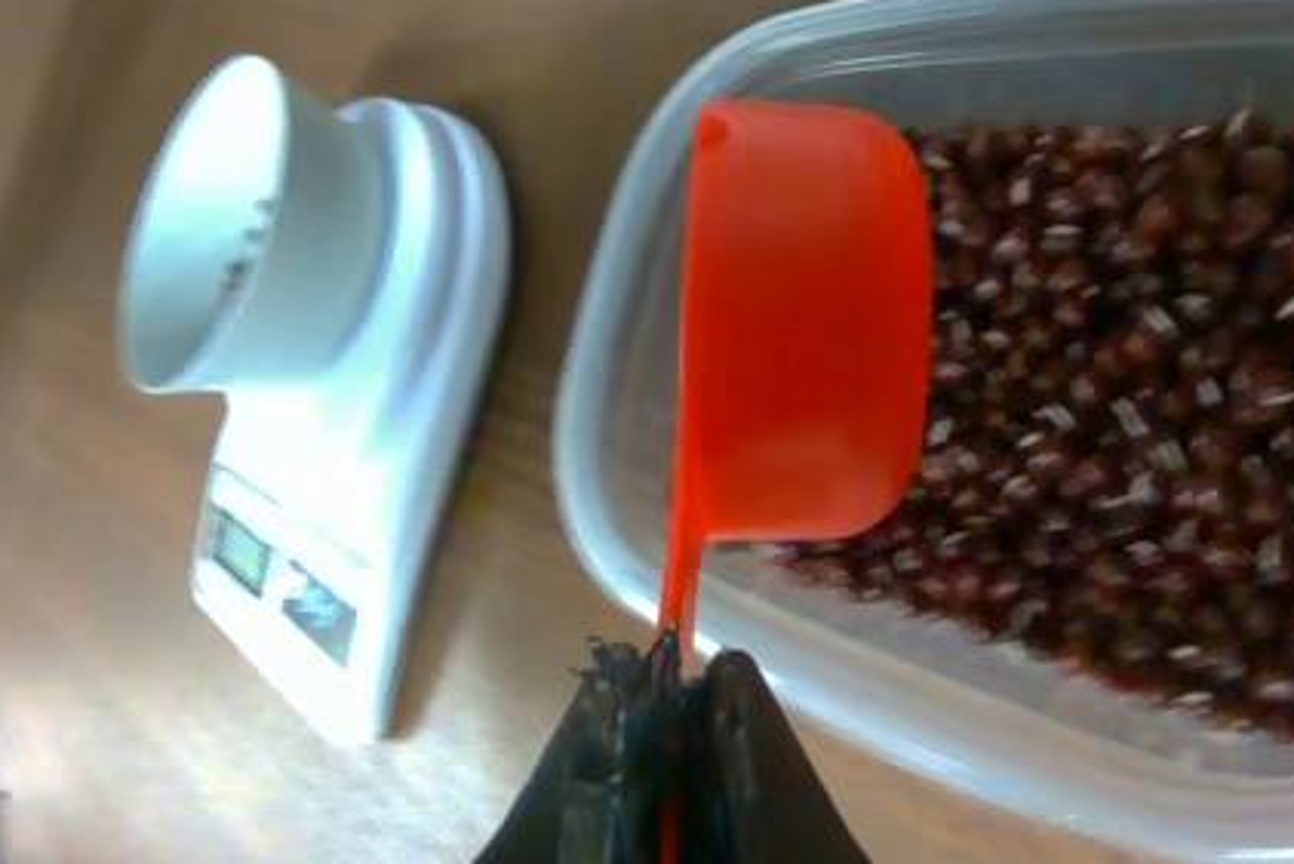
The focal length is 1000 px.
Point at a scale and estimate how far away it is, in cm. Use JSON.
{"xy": [315, 278], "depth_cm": 31.7}
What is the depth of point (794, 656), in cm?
15.6
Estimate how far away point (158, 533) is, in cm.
51.5
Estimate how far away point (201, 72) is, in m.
0.660
